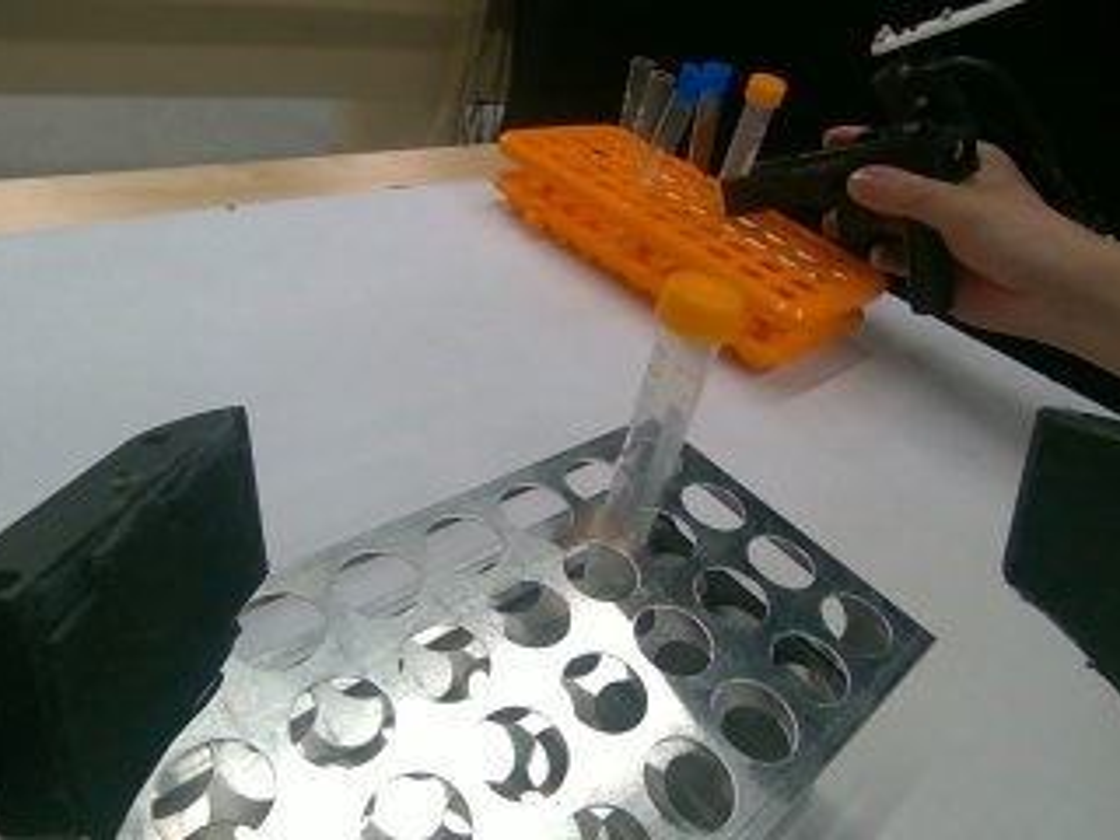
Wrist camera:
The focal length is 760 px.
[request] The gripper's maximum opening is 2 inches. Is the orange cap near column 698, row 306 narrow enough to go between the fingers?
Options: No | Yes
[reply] Yes
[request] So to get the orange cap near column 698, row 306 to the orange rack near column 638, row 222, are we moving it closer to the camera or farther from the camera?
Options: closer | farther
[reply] farther
